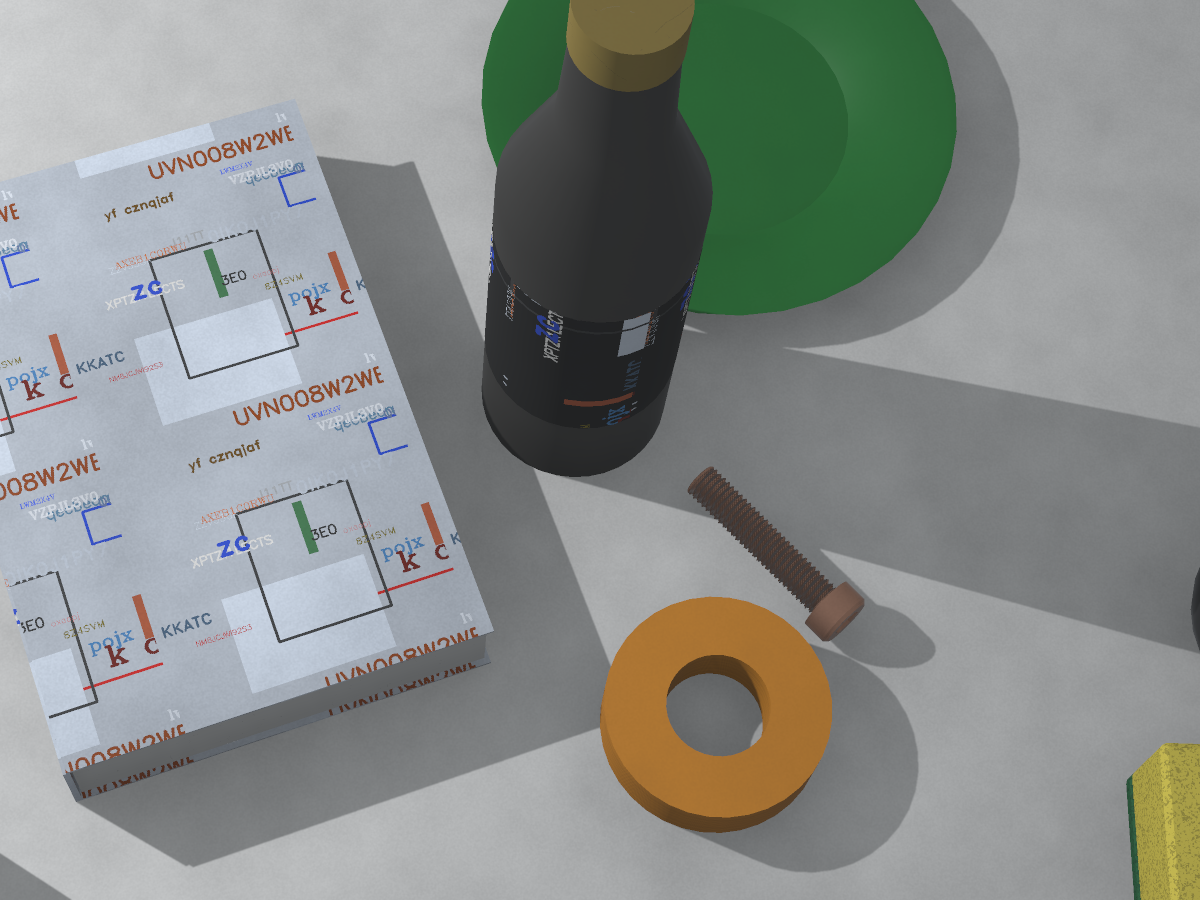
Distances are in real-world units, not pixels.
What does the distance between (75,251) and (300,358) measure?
0.08m

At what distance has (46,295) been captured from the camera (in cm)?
77.0

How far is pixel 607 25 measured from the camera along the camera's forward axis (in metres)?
0.59

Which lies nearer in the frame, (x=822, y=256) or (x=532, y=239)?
(x=532, y=239)

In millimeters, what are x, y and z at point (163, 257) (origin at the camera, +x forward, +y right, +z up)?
(778, -138, 61)

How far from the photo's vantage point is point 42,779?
743 millimetres

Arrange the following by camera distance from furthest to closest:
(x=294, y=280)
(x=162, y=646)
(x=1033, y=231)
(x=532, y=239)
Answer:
(x=1033, y=231) > (x=294, y=280) > (x=162, y=646) > (x=532, y=239)

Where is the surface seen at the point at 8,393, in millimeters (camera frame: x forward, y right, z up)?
(756, -181, 17)

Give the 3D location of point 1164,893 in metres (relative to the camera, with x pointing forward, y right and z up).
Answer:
(0.721, 0.165, -0.130)

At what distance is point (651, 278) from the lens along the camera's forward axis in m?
0.67

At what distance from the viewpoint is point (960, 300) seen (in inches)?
32.60

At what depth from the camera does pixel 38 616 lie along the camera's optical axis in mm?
730

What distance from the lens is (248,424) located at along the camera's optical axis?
75.8cm

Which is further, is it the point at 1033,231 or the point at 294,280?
the point at 1033,231

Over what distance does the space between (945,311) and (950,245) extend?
2.5 centimetres

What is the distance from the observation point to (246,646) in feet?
2.40

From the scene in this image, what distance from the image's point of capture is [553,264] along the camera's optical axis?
665mm

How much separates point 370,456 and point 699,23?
209 mm

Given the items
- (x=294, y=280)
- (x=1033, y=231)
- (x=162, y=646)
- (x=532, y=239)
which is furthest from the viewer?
(x=1033, y=231)

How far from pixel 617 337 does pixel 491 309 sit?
50 mm

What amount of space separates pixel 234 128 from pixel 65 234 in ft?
0.21

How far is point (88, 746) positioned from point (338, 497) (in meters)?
0.10

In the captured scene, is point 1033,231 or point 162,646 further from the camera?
point 1033,231
